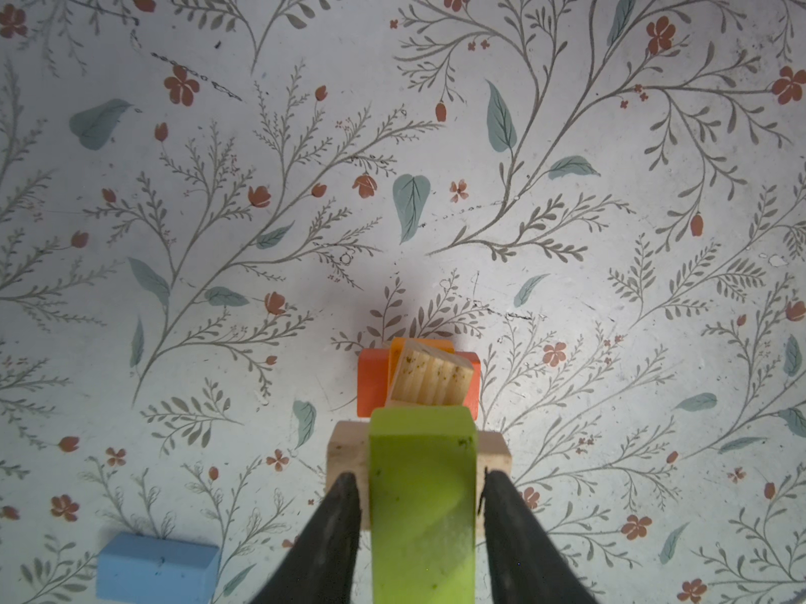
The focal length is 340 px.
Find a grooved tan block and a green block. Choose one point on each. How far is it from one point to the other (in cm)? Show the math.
Grooved tan block: pixel (431, 379), depth ≈ 13.6 cm
Green block: pixel (421, 497), depth ≈ 9.2 cm
Gap in the image plane ≈ 2.0 cm
Depth gap = 13.6 − 9.2 = 4.4 cm
Straight-line distance = √(gap in the image plane² + depth gap²) = √(2.0² + 4.4²) = 4.8 cm
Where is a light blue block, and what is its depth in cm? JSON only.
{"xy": [156, 570], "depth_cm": 19.4}
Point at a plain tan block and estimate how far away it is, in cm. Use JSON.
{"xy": [344, 451], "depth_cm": 10.6}
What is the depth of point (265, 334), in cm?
19.1
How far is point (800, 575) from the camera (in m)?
0.226
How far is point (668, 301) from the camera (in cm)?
19.5
